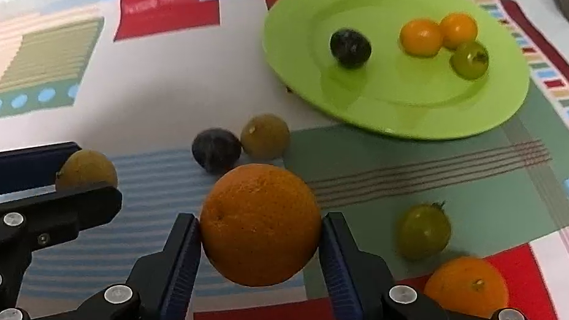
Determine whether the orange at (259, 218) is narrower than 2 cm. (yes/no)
No.

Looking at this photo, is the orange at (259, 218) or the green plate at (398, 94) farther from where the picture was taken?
The green plate, it's more distant.

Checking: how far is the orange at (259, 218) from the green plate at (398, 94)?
About 19.0 cm.

